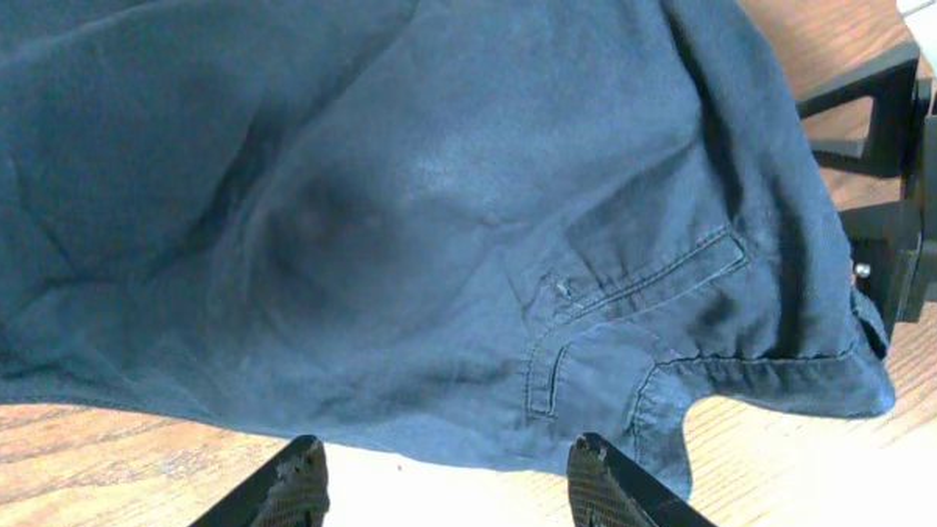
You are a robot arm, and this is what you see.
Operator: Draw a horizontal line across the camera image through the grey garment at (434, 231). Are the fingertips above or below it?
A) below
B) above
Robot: A)
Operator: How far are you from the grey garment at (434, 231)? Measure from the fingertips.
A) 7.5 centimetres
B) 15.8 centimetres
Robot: B)
